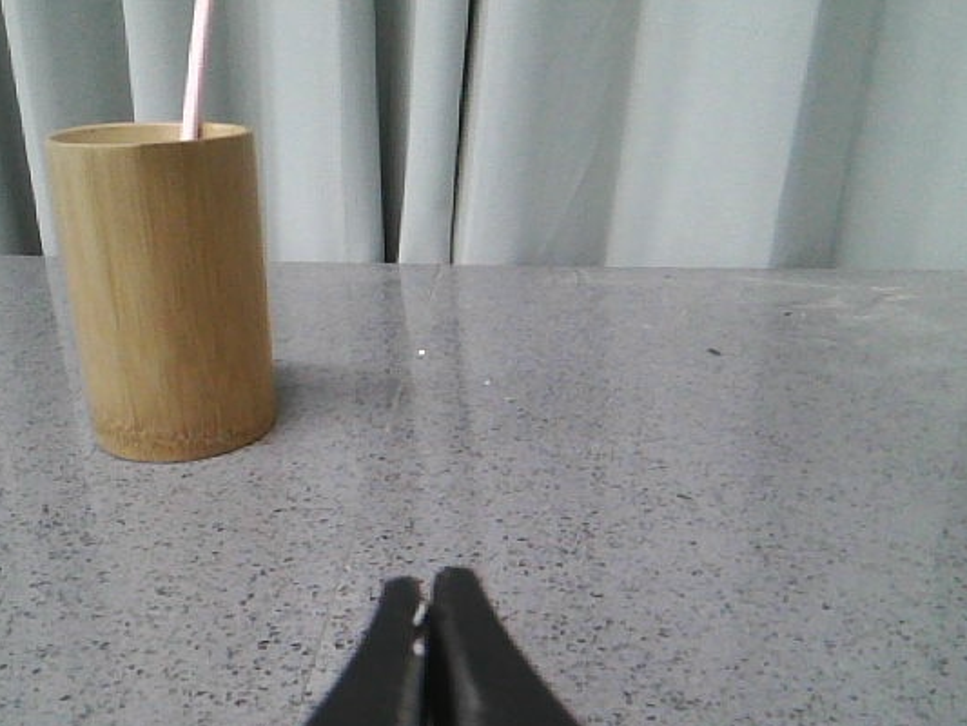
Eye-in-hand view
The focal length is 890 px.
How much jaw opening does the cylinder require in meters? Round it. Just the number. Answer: 0.07
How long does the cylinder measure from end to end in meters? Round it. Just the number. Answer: 0.15
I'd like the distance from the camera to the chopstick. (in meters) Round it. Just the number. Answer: 0.38
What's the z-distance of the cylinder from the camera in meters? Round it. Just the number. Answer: 0.34
